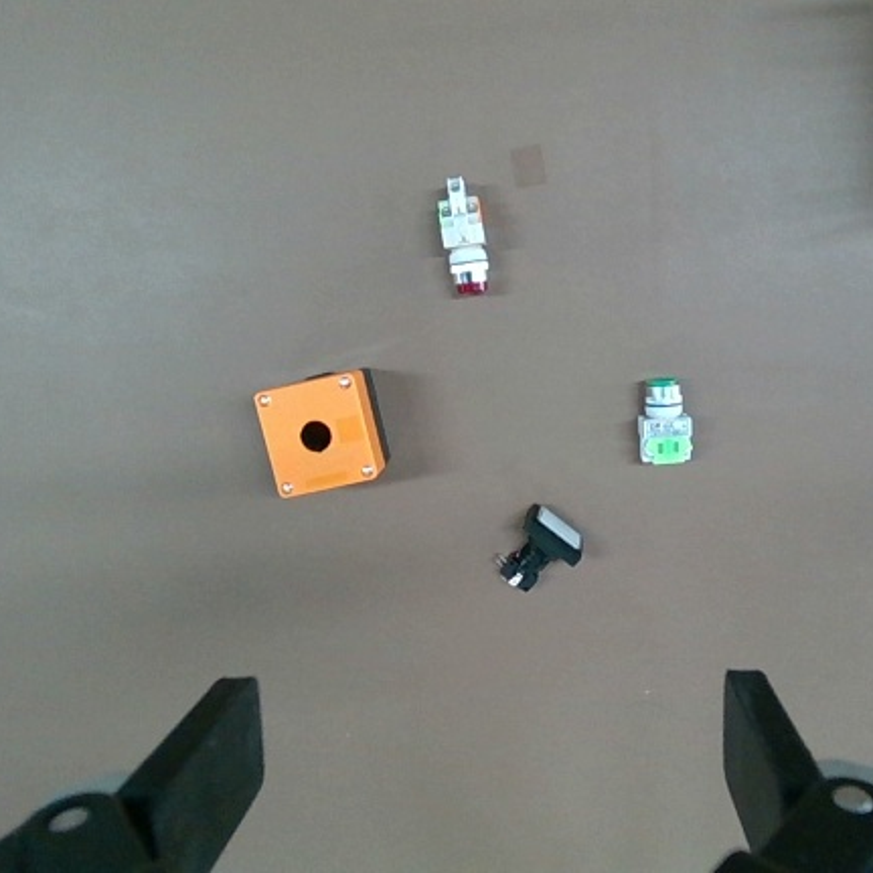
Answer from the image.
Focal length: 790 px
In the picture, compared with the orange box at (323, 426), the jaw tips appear lower.
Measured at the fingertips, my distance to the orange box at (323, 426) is 0.42 m.
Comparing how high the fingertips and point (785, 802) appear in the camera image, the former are higher.
